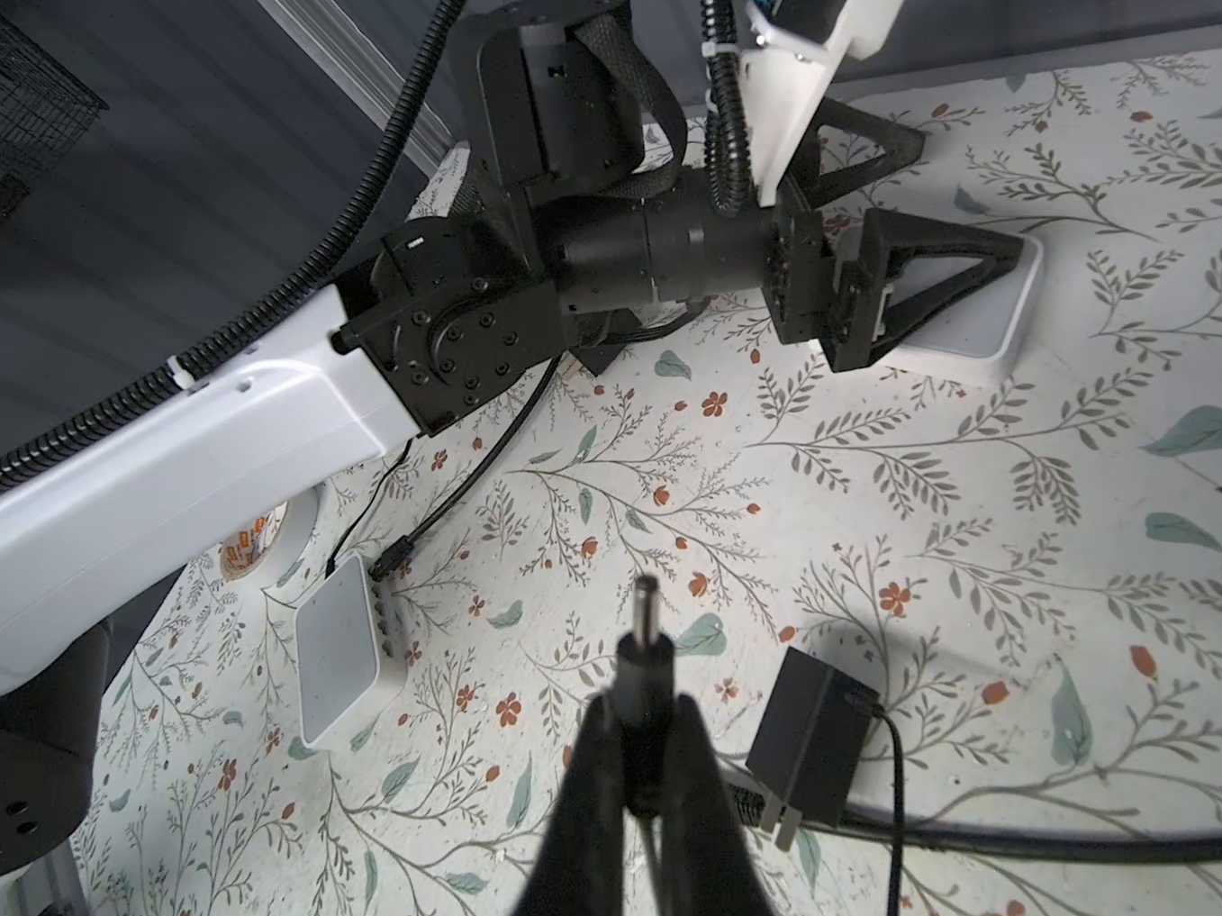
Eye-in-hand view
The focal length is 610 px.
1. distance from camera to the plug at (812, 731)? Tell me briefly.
23.5 cm, roughly.
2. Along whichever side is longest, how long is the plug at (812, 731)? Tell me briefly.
Maybe 7.2 cm.
